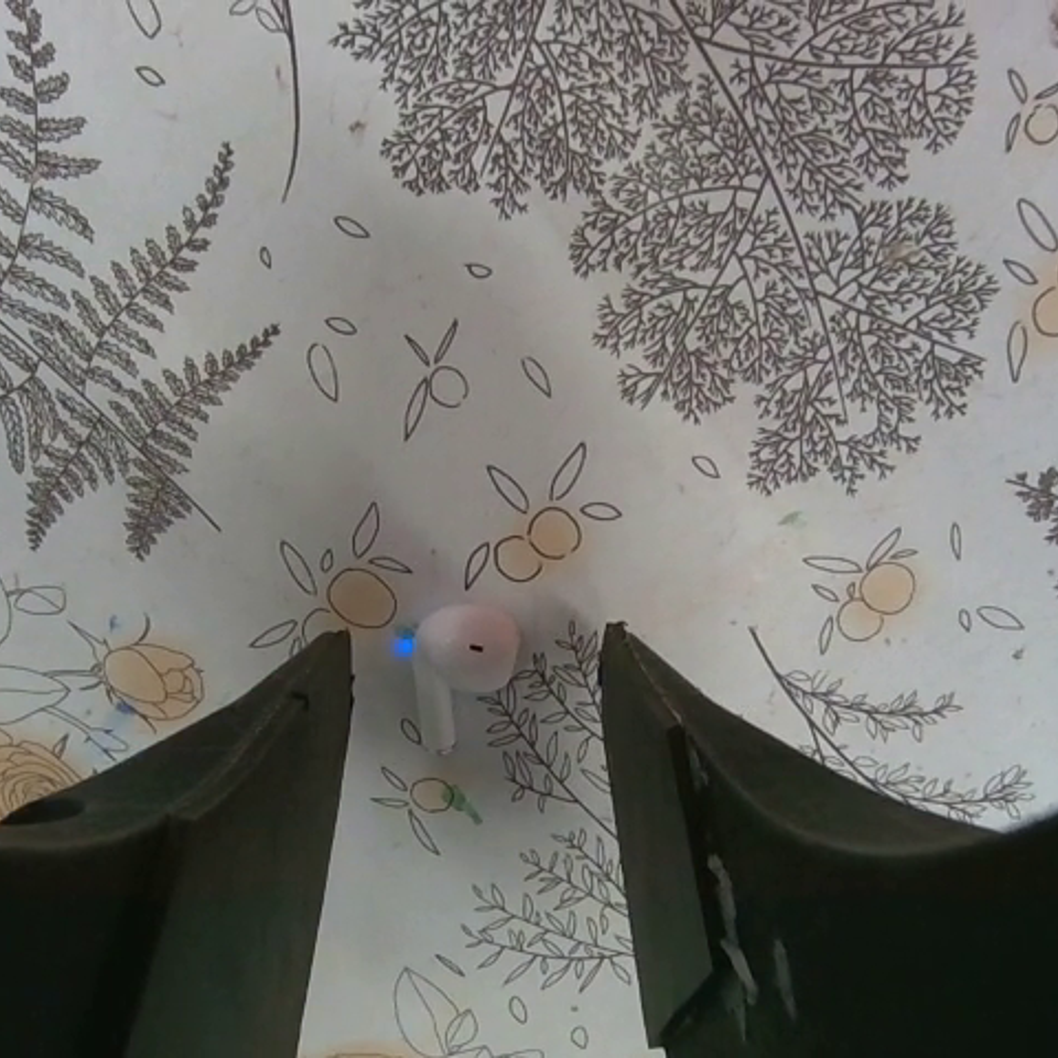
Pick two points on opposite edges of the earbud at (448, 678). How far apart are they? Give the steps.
True span ~ 1.8 cm
Opposite edges: (415, 678), (508, 678)
Span in the image = 508 - 415 = 93 px
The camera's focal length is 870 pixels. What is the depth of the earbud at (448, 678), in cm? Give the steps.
Distance = focal length * true span / span in the image = 870 * 1.8 / 93 = 16.8 cm
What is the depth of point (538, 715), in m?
0.16
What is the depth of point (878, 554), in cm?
15.3
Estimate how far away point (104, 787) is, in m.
0.08
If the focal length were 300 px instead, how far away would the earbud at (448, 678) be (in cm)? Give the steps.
Distance = focal length * true span / span in the image = 300 * 1.8 / 93 = 5.8 cm
